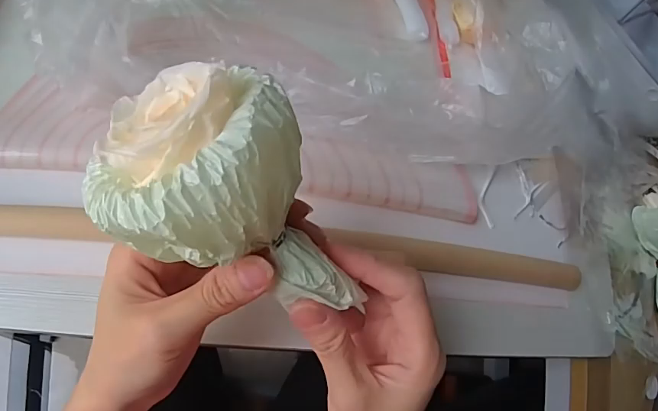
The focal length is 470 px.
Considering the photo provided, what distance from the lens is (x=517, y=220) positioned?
0.369m

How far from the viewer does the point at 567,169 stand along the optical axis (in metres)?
0.387

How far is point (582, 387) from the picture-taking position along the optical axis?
1.241 ft

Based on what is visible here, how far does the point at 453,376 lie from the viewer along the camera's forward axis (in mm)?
1002

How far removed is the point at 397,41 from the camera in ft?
1.301

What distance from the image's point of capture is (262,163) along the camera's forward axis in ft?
0.446

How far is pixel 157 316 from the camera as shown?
0.175 meters

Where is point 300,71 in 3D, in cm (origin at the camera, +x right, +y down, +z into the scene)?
(-1.6, -9.2, 31.5)

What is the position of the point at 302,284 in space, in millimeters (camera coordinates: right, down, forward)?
(-11, 31, 187)

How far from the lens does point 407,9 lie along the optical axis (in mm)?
401

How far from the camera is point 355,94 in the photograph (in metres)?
0.306
